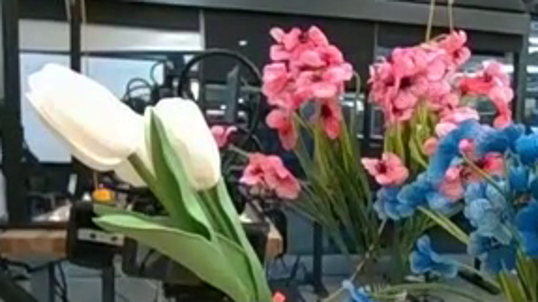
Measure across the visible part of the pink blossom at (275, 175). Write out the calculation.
Actual size ≈ 4.3 cm
Endpoints: (248, 167), (298, 183)
Size in pixels = sqrt((298 - 248)^2 + (183 - 167)^2) = 52 px
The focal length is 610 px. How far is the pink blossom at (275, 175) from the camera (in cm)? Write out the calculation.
Distance from the camera = focal length * actual size / size in pixels = 610 * 4.3 / 52 = 50.4 cm
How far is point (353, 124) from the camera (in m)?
0.474
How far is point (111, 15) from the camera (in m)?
4.061
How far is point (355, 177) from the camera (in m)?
0.496
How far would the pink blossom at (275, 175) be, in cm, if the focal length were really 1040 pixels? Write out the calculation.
Distance from the camera = focal length * actual size / size in pixels = 1040 * 4.3 / 52 = 86.0 cm
